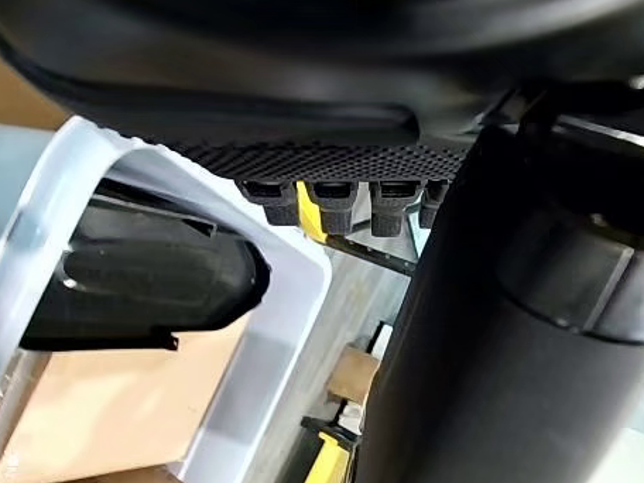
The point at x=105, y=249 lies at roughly 0.407 m from the camera.
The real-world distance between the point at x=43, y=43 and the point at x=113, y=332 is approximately 0.447 m.
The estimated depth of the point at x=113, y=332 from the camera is 0.447 m.
